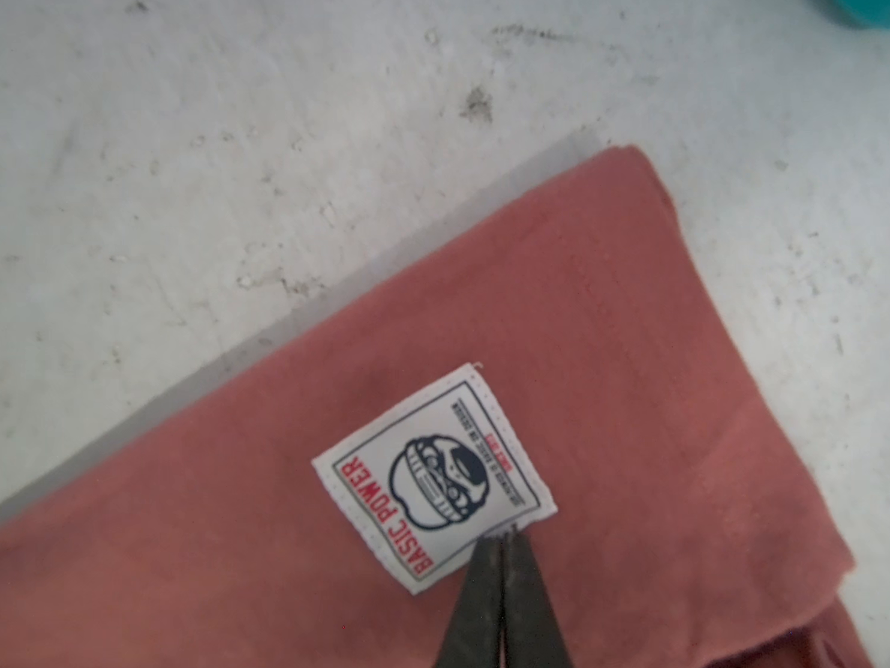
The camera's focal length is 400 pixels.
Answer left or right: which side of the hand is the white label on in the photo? left
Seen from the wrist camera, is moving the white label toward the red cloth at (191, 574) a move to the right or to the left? left
